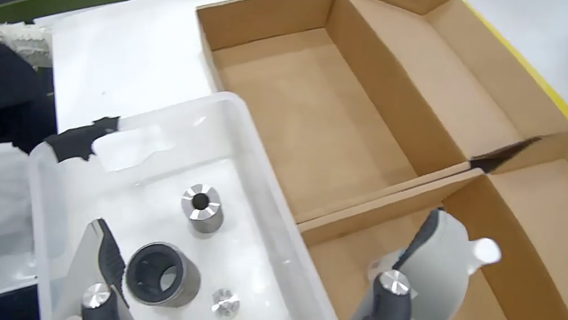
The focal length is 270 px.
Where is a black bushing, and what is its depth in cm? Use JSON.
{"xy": [163, 274], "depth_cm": 28.6}
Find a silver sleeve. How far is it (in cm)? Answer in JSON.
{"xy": [202, 209], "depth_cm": 27.7}
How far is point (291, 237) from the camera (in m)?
0.205
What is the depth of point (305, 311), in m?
0.234
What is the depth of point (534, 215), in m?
0.251
